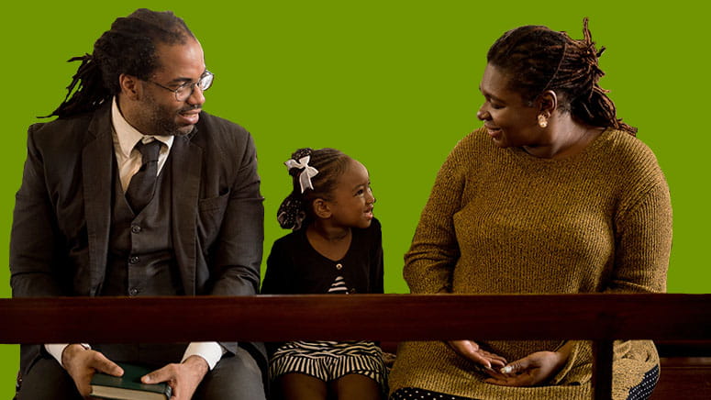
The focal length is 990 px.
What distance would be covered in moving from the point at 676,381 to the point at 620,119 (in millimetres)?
1027

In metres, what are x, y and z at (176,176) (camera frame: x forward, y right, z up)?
(3.23, -0.58, 0.08)

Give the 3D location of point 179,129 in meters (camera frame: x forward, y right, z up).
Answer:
(3.19, -0.57, 0.23)

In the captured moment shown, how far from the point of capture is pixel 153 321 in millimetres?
2463

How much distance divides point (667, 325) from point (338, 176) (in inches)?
52.2

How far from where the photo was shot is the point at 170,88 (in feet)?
10.3

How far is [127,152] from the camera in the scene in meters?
3.22

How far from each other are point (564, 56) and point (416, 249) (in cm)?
80

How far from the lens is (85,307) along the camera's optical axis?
2445 mm

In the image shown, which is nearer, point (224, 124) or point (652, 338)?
point (652, 338)

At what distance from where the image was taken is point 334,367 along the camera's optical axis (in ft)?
10.8

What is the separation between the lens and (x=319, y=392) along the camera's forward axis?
325 cm

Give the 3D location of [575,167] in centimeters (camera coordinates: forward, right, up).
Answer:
(317, 70, 10)

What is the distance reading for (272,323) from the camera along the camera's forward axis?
8.14 ft

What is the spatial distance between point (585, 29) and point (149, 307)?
5.59 ft

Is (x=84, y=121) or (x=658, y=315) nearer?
(x=658, y=315)

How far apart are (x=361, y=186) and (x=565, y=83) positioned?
32.1 inches

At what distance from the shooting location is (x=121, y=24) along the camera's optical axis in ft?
10.4

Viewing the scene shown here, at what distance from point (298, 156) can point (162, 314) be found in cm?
120

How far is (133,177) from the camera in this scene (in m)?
3.19

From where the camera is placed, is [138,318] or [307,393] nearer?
[138,318]
